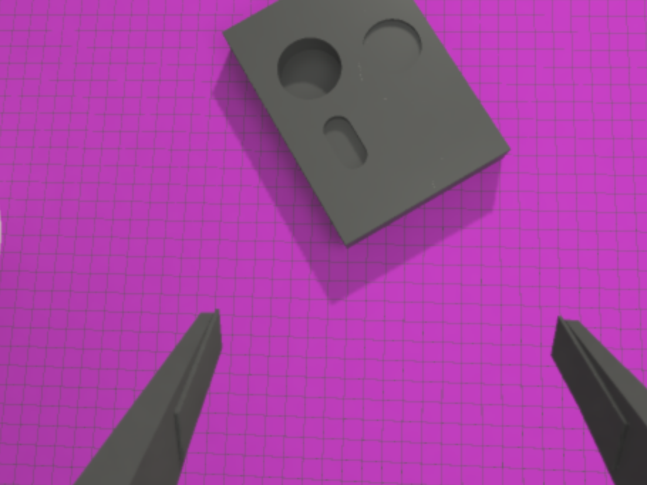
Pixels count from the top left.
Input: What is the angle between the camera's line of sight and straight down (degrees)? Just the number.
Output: 7
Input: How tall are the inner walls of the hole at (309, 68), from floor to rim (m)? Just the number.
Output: 0.02
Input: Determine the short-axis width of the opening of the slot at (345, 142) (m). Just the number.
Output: 0.02
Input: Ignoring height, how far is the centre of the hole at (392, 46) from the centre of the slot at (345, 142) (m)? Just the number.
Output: 0.07
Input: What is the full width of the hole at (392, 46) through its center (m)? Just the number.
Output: 0.04
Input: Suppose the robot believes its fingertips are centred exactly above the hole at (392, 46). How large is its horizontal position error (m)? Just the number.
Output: 0.18
